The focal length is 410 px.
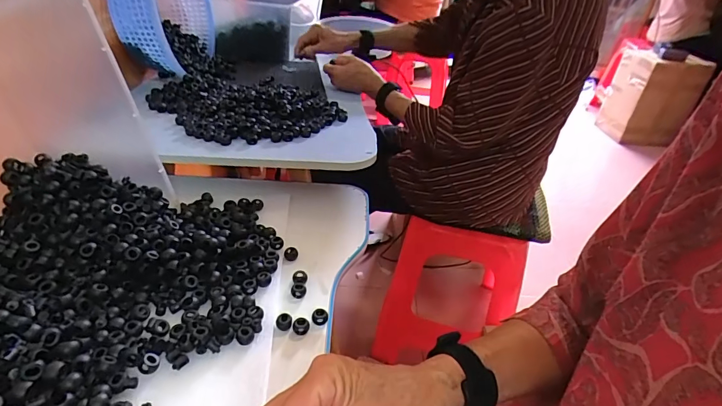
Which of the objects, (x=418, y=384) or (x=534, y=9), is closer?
(x=418, y=384)

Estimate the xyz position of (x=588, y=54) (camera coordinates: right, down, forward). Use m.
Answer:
(0.368, -0.241, 0.660)

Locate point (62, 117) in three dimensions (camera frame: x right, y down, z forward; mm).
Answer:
(-436, -125, 595)

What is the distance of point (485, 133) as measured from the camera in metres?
0.73

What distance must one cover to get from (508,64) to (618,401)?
0.52m

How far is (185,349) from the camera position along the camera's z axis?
1.290 ft

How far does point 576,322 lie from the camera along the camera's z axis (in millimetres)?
359

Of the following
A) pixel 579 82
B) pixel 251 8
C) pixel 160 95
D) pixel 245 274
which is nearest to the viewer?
pixel 245 274

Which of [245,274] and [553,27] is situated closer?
[245,274]

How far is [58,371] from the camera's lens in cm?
33.7

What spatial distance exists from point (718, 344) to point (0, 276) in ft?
1.97

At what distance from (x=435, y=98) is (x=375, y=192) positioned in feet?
2.94

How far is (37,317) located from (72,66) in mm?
339

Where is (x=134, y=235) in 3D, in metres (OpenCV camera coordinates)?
(-0.267, 0.039, 0.479)

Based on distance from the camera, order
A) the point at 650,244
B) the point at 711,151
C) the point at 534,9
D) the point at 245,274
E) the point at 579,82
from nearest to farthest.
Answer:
the point at 711,151
the point at 650,244
the point at 245,274
the point at 534,9
the point at 579,82

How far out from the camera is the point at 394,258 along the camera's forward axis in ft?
4.62

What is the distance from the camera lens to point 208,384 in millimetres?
370

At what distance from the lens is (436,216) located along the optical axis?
0.88 meters

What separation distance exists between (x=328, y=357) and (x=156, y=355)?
0.21 metres

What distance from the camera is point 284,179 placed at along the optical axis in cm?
68.8

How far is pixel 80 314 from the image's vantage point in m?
0.41

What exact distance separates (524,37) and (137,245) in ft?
1.97
